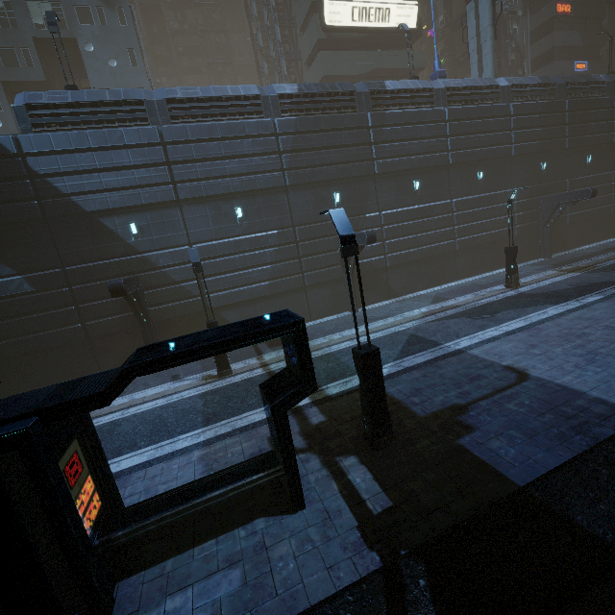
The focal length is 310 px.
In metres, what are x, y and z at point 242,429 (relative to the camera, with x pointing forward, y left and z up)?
(9.24, 1.95, -3.65)

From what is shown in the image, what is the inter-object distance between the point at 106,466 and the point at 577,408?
10.5m

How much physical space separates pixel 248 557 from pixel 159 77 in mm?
62239

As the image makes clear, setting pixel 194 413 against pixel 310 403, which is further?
pixel 194 413

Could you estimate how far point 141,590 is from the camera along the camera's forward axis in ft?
16.9

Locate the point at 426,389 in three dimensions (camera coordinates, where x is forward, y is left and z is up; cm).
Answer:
(948, -366, -253)

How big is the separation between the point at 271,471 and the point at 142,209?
49.4ft

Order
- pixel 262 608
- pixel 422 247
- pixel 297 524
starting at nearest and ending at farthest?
pixel 262 608
pixel 297 524
pixel 422 247

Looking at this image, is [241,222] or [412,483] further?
[241,222]

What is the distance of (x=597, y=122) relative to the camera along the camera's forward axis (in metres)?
25.9

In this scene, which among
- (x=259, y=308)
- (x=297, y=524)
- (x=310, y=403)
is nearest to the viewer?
(x=297, y=524)

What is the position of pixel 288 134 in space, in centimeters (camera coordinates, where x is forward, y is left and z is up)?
(1761, 107, 993)

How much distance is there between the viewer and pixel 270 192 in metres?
17.8

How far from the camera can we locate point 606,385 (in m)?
8.07

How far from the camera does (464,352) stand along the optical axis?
452 inches

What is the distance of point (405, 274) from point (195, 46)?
53.4 m

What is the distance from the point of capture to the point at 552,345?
423 inches

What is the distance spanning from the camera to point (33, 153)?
14.0 m

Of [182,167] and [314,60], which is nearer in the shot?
[182,167]

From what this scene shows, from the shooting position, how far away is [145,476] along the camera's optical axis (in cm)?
796

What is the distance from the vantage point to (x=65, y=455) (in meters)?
5.00

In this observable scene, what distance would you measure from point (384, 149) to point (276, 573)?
21.2 meters

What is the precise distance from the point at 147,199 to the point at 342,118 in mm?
12090
